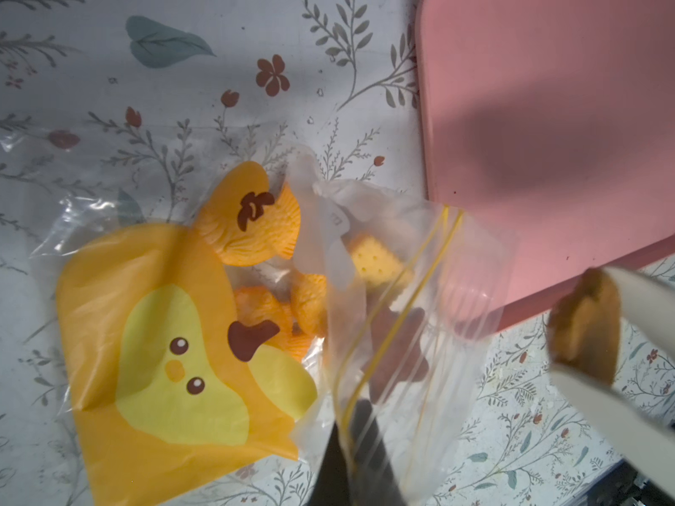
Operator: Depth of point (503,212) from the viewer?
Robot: Maybe 19.7 cm.
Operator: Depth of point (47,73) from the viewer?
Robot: Maybe 11.9 cm.
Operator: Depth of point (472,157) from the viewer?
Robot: Maybe 18.0 cm.
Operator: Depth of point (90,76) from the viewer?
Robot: Maybe 12.3 cm.
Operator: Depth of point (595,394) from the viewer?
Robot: Maybe 9.3 cm.
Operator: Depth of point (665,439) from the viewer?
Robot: Maybe 8.8 cm.
